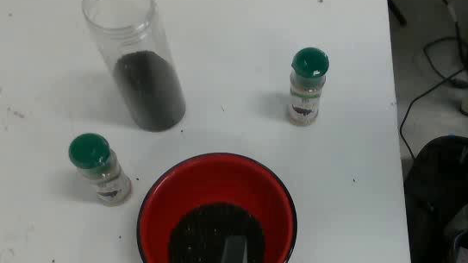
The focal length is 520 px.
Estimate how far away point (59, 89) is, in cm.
63.0
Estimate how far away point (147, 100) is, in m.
0.54
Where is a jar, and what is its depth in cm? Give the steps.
Pixel: (121, 16)
Edges: (107, 66), (168, 44)
Span in pixels = √((168 - 107)² + (66 - 44)²) = 65 px
Real span ≈ 6.1 cm
Distance = focal length · real span / span in pixels = 520 · 6.1 / 65 = 48.8 cm
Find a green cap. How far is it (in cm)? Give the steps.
Pixel: (89, 148)
Edges: (69, 151), (109, 151)
Span in pixels = 109 - 69 = 40 px
Real span ≈ 3.6 cm
Distance = focal length · real span / span in pixels = 520 · 3.6 / 40 = 46.8 cm
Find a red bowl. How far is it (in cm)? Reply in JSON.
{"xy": [208, 178], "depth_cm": 55.1}
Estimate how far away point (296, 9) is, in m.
0.68
